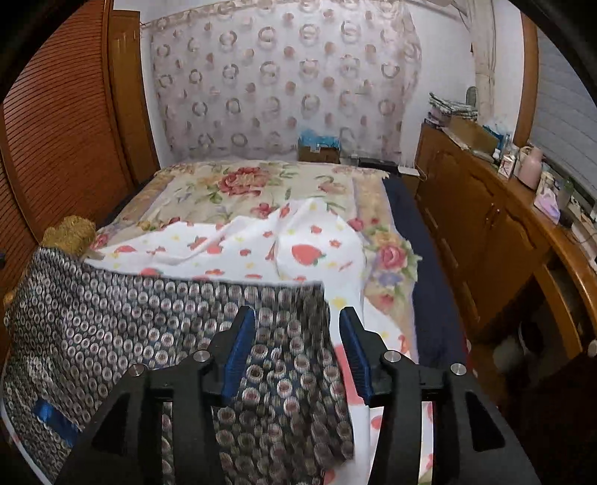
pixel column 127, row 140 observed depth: 96.5 centimeters
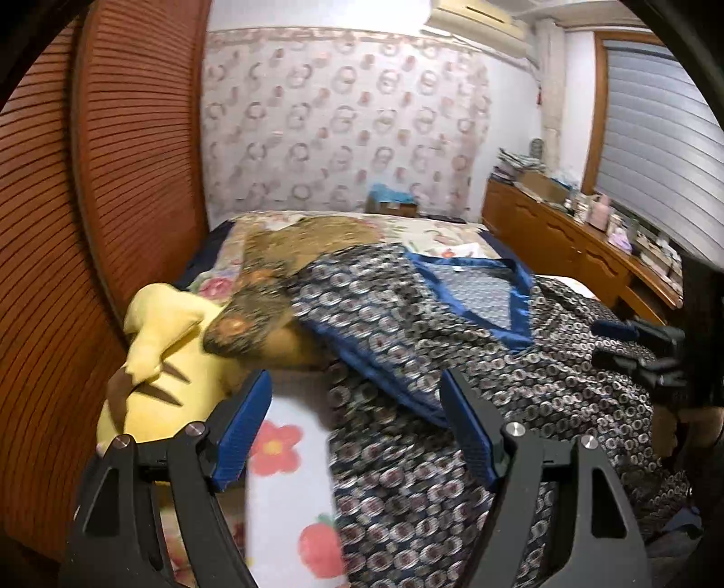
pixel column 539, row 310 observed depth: 39.9 centimeters
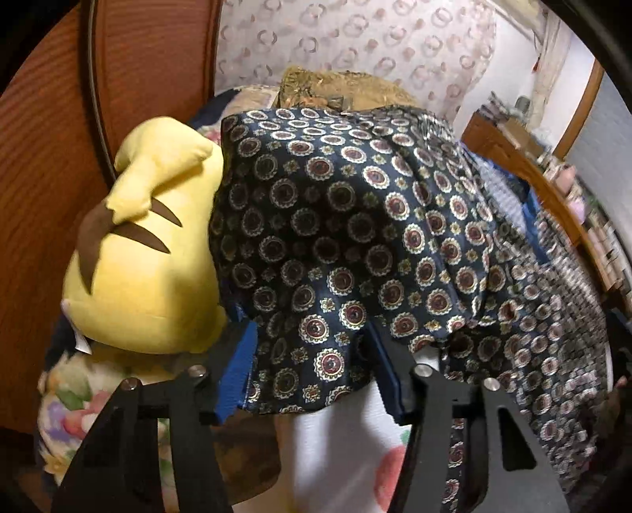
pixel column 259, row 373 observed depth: 11.1 centimeters
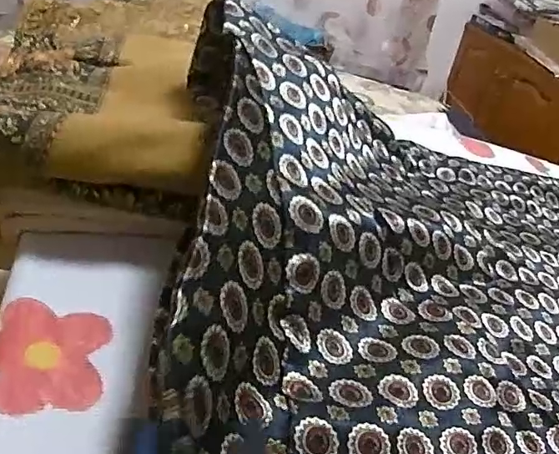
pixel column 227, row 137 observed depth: 18.9 centimeters
